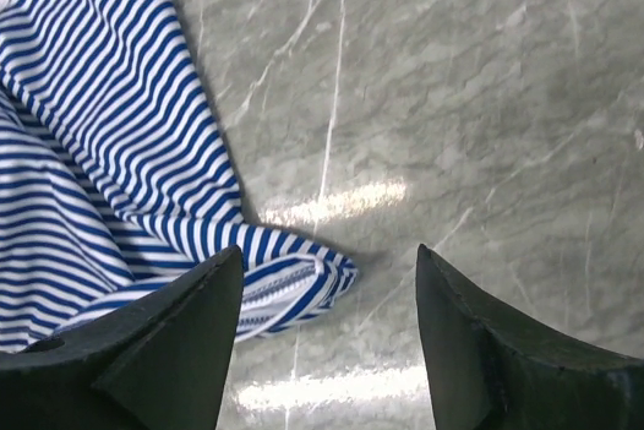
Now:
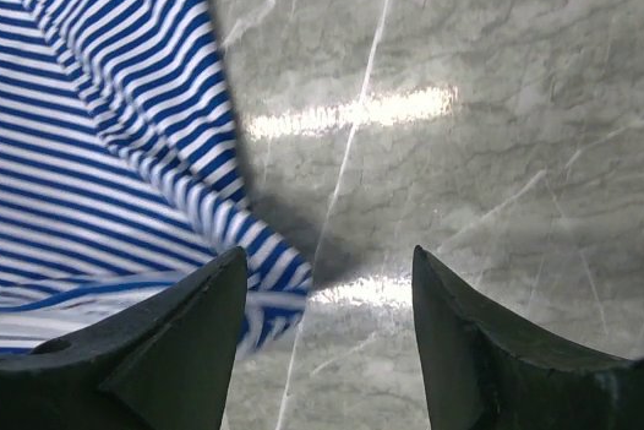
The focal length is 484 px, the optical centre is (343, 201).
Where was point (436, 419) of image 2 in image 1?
on the gripper
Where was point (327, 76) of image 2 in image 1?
[295, 157]
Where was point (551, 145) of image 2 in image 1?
[472, 187]
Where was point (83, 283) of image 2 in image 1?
hidden
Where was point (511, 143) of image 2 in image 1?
[443, 191]
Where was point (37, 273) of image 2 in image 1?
hidden
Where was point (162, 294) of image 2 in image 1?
on the gripper
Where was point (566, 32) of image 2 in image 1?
[468, 106]
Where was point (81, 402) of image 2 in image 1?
on the gripper
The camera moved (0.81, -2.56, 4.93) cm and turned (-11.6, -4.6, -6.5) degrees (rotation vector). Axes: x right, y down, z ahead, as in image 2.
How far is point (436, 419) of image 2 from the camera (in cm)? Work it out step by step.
In image 1: it moves with the camera, so can't triangulate
Depth by eye: about 10.7 cm
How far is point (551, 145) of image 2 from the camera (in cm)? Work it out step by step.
In image 1: (472, 187)
Lens distortion: small
With the camera's turn undone = (472, 187) rotated by (11.6, 4.6, 6.5) degrees = (525, 103)
Shift in y = 103 - 145 = -42 px
Pixels from centre = 103 - 201 = -98 px
Depth = (focal length * move down - pixels from centre * move ahead) / shift = (484 * (-2.56) - (-98) * 4.93) / (-42) = (-1239.04 - (-483.14)) / (-42) = -755.9 / (-42) = 18.0 cm
